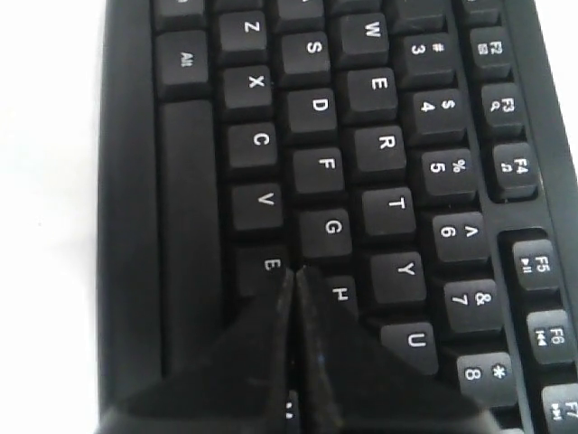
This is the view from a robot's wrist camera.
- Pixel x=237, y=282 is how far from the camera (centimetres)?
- 13cm
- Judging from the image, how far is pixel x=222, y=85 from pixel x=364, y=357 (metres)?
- 0.10m
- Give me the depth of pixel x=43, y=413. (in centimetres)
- 14cm
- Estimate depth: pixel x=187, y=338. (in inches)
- 5in
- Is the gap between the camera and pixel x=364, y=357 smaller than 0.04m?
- no
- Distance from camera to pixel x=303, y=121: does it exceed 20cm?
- no
